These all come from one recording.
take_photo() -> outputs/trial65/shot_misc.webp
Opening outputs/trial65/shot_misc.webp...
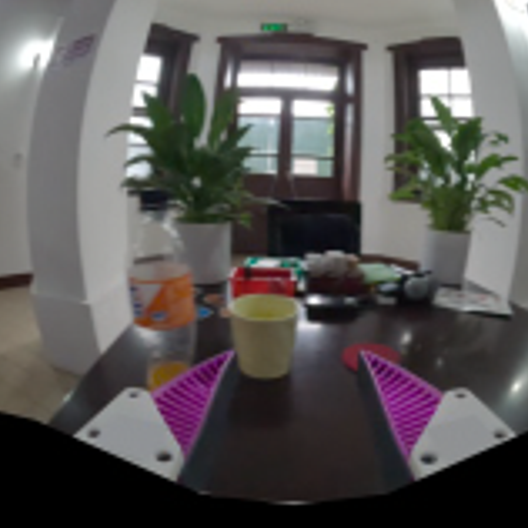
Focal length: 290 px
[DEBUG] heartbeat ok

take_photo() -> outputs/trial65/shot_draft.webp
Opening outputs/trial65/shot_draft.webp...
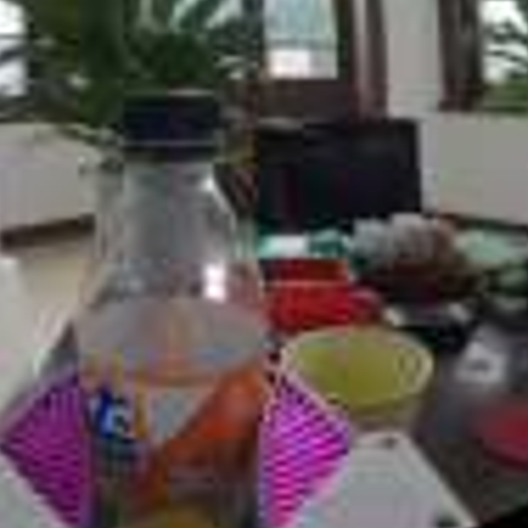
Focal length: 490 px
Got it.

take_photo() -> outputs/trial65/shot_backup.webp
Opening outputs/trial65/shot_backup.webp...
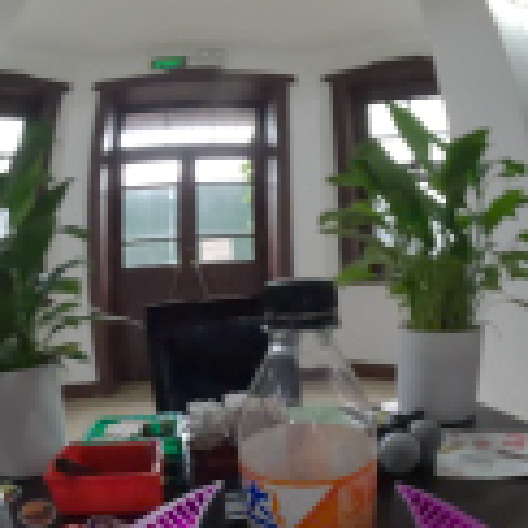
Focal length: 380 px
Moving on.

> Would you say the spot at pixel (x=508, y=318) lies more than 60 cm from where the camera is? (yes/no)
yes
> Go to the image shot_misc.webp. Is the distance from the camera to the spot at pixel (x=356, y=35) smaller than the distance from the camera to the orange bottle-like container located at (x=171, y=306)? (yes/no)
no
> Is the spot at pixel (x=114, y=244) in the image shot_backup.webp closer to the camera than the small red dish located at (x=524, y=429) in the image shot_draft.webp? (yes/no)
no
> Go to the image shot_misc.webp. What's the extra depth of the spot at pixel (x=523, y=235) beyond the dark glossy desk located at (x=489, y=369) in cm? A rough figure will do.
around 63 cm
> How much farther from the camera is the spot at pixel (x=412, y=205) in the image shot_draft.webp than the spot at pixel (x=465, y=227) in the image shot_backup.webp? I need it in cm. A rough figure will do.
54 cm
